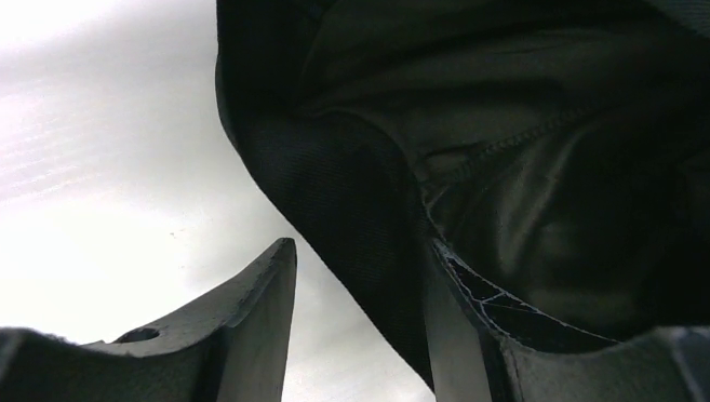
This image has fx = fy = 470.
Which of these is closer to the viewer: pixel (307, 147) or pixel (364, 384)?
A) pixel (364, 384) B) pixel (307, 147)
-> B)
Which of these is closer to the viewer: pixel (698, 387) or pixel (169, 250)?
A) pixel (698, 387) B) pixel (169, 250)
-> A)
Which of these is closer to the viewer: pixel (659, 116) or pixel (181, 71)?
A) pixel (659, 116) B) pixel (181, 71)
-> B)
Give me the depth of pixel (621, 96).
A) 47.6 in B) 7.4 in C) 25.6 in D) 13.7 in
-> B)
